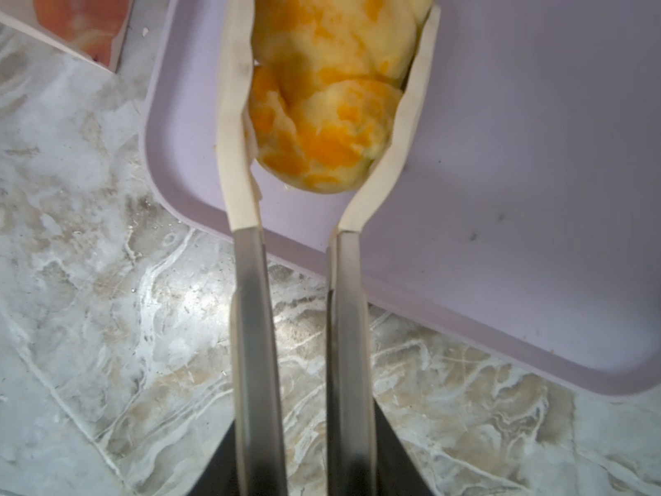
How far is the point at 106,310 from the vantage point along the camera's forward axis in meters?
0.144

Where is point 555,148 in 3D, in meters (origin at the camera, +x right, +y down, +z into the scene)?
(0.101, -0.042, 0.134)

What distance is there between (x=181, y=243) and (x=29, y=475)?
0.576ft

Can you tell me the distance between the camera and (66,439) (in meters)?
0.156

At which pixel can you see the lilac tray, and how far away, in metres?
[543,171], 0.135 metres

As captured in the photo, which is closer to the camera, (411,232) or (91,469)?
(411,232)

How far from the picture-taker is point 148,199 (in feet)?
0.444

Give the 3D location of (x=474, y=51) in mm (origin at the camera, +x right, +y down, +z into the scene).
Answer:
(62, -80, 126)

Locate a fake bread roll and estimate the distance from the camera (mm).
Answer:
(326, 108), 85 mm

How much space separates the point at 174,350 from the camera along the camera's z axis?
0.149 m

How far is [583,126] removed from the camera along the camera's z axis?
132mm

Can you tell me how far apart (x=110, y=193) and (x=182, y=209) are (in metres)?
0.046

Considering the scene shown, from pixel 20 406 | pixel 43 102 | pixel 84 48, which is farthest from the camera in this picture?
pixel 20 406

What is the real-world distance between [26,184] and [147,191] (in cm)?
6.5

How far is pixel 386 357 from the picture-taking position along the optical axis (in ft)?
0.498

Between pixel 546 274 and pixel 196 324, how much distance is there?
18.0 centimetres

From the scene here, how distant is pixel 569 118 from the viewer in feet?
0.432

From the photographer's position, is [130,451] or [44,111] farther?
[130,451]

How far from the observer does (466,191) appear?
0.136 meters
